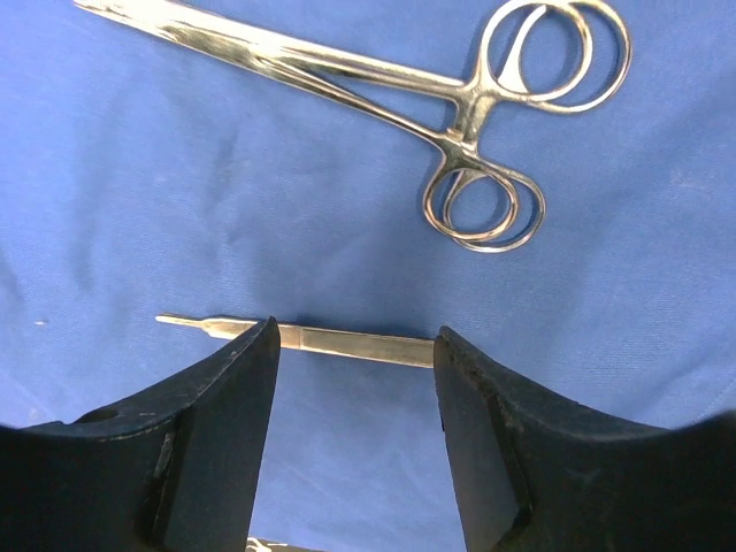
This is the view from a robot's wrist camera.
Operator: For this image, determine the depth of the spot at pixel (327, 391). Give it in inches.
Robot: roughly 7.2 in
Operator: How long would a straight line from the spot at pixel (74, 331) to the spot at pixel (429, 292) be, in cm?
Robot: roughly 13.7 cm
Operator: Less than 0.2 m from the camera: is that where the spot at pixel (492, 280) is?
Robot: yep
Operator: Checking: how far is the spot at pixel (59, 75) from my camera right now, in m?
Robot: roughly 0.123 m
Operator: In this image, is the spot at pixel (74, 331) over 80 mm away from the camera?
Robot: yep
